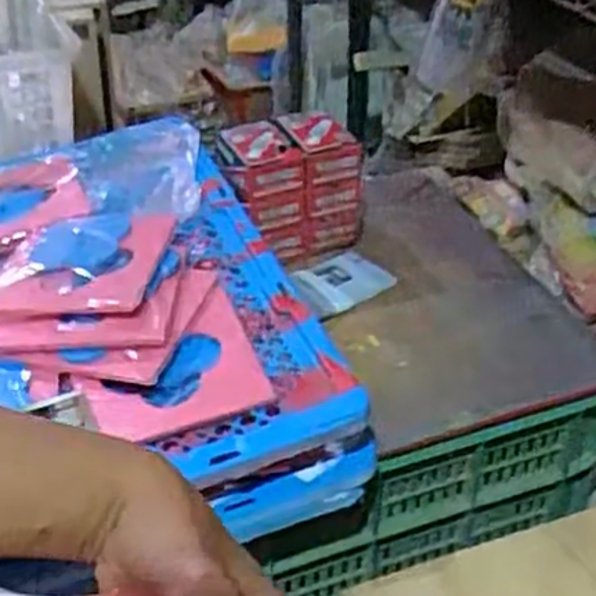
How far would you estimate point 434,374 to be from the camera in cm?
81.3

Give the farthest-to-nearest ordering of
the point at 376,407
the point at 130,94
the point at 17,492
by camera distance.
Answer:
the point at 130,94 > the point at 376,407 > the point at 17,492

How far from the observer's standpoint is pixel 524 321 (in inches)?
34.77

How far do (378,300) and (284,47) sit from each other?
94.9 centimetres

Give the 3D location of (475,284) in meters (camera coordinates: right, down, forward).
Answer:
(0.174, -0.014, 0.906)

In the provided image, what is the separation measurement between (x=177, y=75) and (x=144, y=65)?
0.240 feet

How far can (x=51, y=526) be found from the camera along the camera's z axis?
0.367 m

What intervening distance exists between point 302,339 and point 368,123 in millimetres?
1147

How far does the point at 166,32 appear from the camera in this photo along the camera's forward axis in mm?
2179

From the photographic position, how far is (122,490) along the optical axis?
0.366 meters

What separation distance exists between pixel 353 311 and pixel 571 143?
0.408 metres

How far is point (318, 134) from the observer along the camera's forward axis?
0.945 metres

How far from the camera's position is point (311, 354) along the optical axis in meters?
0.732

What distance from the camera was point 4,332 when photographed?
2.392 feet

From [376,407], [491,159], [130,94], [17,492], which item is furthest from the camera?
[130,94]

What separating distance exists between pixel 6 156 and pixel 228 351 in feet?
1.273

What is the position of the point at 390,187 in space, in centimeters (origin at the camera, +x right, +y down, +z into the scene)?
(11.0, -13.3, 109.7)

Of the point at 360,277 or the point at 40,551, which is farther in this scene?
the point at 360,277

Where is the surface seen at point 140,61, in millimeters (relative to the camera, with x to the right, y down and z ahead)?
(-334, -501, 1920)

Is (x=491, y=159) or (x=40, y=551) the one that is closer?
(x=40, y=551)

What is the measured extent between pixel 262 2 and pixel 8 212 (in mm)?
1108

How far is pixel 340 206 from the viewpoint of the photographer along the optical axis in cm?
96.2
